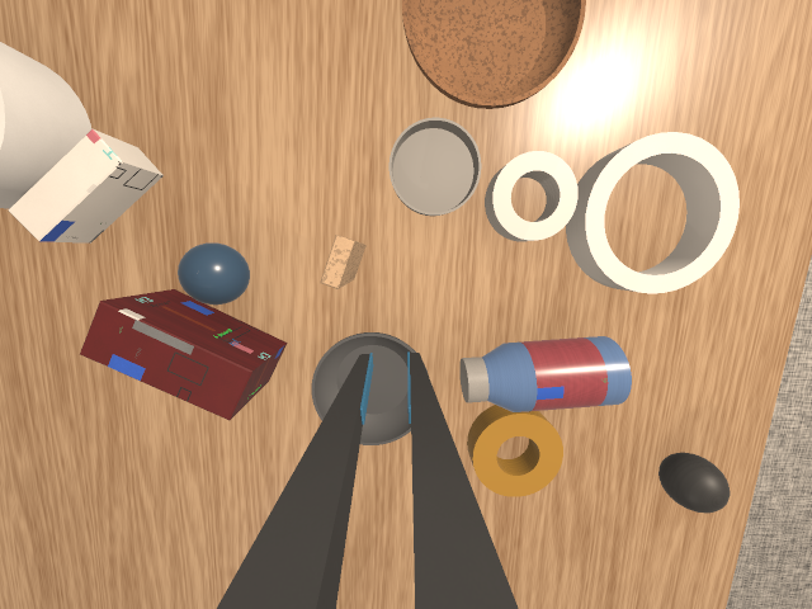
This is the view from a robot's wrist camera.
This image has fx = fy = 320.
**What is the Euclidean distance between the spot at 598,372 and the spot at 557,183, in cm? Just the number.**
12.2

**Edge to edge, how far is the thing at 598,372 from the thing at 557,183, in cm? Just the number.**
6.8

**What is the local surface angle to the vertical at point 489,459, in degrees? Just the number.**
90

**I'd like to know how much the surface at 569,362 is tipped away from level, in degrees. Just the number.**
39

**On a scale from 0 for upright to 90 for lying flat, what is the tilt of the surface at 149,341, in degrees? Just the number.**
90

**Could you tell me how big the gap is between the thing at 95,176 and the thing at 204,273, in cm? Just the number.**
5.5

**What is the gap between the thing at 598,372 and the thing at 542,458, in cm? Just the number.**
0.7

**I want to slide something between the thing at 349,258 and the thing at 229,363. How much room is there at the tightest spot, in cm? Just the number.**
6.5

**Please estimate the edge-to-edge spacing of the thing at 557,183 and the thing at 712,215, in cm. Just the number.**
0.4

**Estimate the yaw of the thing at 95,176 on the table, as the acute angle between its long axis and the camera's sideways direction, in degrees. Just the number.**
39

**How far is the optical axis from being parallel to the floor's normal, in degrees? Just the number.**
9

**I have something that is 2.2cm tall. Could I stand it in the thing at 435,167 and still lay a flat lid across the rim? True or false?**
False

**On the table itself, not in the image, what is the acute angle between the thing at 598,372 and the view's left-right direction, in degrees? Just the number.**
4

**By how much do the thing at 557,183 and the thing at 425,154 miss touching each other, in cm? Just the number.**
0.9

